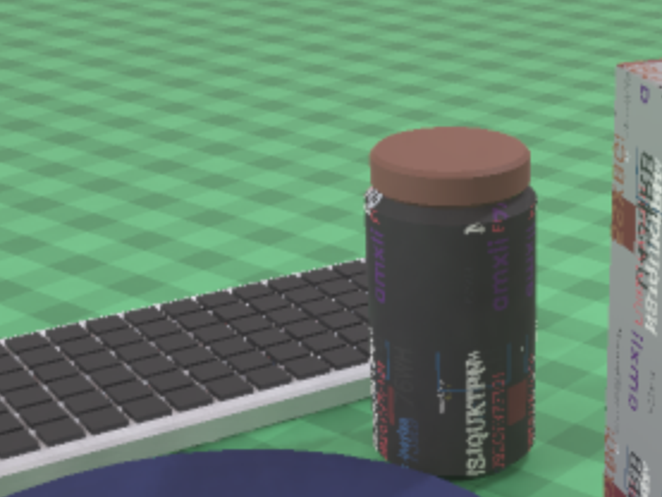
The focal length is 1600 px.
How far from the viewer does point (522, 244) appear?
0.631 m

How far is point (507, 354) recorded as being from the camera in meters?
0.642

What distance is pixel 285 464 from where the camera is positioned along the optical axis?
2.149ft

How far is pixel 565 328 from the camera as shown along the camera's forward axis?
2.638ft

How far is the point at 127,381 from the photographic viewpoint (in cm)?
73.1

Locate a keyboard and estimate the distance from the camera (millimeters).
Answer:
(15,414), 710 millimeters

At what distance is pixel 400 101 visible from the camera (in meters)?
1.207

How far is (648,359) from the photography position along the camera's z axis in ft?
1.558

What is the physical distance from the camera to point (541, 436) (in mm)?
696

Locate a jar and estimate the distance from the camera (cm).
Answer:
(452, 299), 62.6 cm
